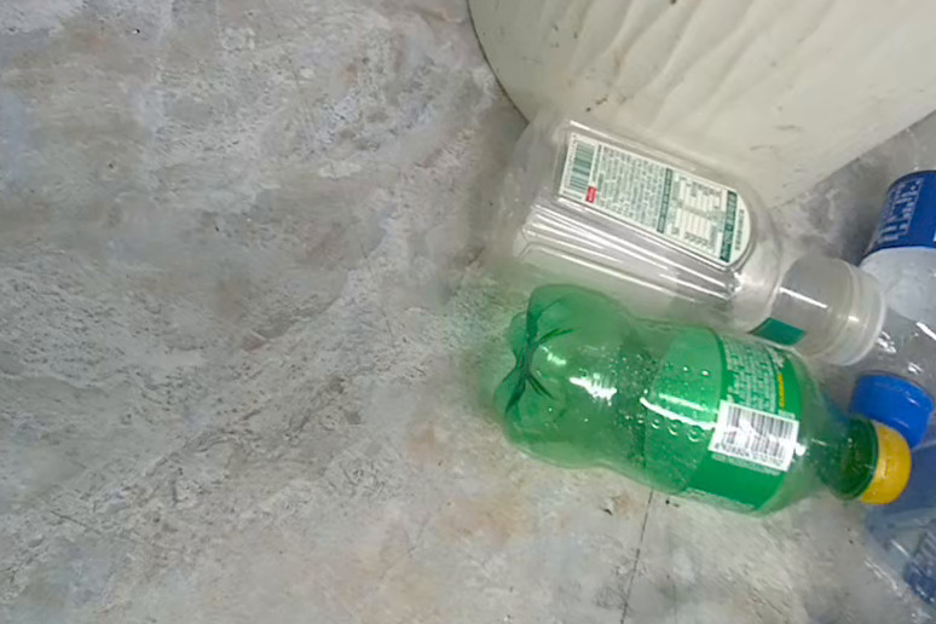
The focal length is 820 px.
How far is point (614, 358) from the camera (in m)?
0.284
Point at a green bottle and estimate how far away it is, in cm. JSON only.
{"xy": [694, 409], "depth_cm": 28.1}
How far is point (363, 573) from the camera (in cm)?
28.9
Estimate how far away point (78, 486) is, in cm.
27.3
